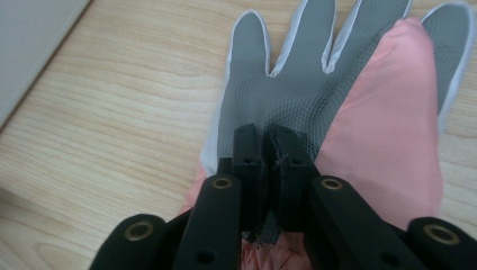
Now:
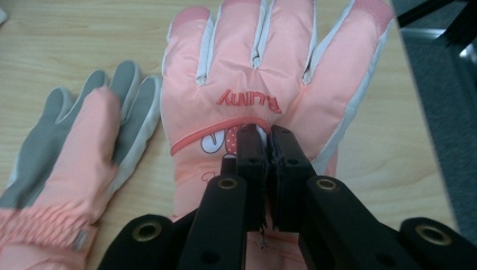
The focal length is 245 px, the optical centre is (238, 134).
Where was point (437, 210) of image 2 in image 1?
out of view
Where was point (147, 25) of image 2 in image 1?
out of view
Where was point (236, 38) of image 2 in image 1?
out of view
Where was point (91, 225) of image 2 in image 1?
out of view
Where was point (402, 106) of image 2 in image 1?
out of view
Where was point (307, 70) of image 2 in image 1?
out of view
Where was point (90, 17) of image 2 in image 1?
out of view
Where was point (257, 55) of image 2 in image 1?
out of view
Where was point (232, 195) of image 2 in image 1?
on the gripper
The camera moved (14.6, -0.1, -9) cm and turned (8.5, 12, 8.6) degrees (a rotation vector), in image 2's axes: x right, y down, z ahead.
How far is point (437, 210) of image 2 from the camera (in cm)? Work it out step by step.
Match in image 1: out of view, so can't triangulate
Depth by eye ≈ 19.0 cm
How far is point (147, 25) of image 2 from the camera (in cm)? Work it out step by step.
Match in image 1: out of view, so can't triangulate
Depth by eye ≈ 31.6 cm
